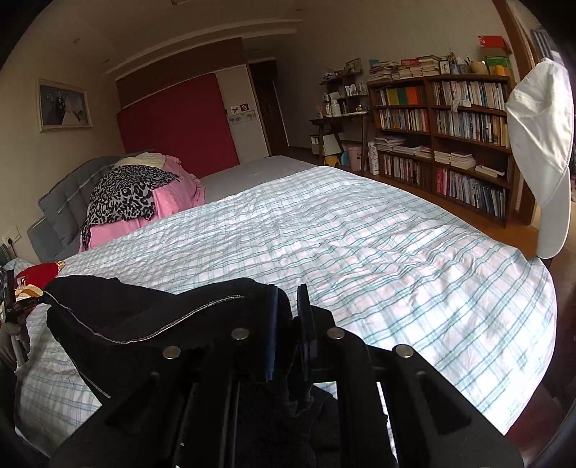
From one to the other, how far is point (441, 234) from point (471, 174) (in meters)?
1.587

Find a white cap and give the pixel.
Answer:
[544,151]

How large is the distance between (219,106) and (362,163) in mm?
2355

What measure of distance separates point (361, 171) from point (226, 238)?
2.393 m

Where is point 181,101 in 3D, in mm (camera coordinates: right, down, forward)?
(-1656, -2136, 2765)

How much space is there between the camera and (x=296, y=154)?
4.626 meters

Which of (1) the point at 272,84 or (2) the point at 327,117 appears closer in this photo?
(2) the point at 327,117

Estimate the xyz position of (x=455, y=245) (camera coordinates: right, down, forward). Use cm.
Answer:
(26.0, 1.4, 26.5)

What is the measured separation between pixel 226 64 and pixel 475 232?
163.32 inches

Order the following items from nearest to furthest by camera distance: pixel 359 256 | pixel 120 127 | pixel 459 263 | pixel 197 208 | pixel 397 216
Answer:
1. pixel 459 263
2. pixel 359 256
3. pixel 397 216
4. pixel 197 208
5. pixel 120 127

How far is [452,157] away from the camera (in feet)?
4.461

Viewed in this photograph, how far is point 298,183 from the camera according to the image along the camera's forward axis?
72.5 cm

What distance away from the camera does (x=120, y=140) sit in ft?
8.604

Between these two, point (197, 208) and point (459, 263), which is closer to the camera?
point (459, 263)

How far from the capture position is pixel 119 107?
2.546 meters

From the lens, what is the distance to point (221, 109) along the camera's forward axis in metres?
2.999

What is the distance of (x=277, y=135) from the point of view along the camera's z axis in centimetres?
513.2

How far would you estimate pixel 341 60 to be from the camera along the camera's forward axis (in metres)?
2.318
